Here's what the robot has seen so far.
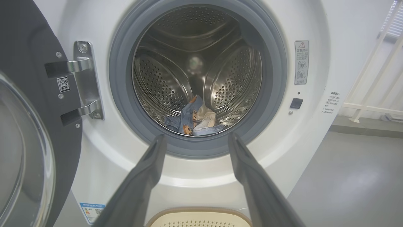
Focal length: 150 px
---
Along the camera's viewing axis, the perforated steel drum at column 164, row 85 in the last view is 0.64m out.
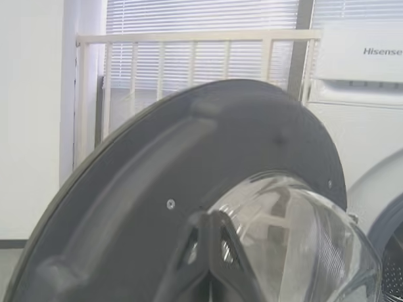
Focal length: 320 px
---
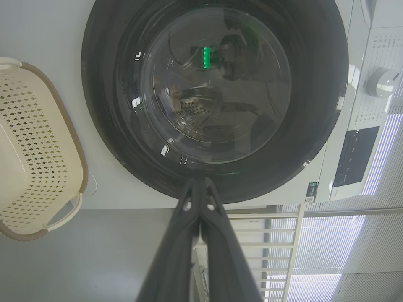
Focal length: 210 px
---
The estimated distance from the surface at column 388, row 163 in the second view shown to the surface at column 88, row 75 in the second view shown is 1.93m.
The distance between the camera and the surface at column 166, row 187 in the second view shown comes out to 0.23m.
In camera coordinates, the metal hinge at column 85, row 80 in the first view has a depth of 0.26m.
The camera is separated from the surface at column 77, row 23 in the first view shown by 0.22m.
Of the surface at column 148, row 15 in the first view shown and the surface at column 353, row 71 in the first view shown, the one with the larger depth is the surface at column 353, row 71 in the first view shown.
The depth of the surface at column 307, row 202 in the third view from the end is 0.65m.
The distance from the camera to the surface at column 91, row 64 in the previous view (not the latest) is 2.09m.
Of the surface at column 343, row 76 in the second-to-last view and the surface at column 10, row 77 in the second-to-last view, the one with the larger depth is the surface at column 10, row 77 in the second-to-last view.
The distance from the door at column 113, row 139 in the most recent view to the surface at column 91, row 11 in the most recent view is 0.22m.
